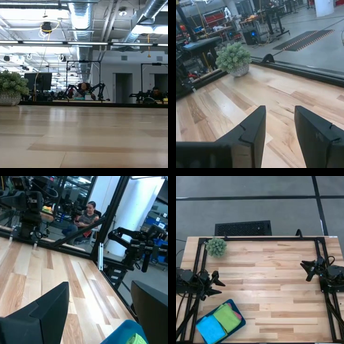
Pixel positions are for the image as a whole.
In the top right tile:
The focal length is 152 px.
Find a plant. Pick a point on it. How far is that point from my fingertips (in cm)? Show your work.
Where the fingertips would meet: pixel (280, 110), depth ≈ 10.9 cm
Plant: pixel (234, 58), depth ≈ 61.4 cm
Ahead = object depth − fingertip depth = 61.4 − 10.9 = 50.5 cm
Right of the fingertips ≈ -13.6 cm
Down from the fingertips ≈ -12.2 cm
Distance = √(ahead² + right² + down²) = √(50.5² + (-13.6)² + (-12.2)²) = 53.7 cm
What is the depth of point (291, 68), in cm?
56.7
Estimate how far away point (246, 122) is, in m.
0.076
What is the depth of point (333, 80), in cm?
41.5
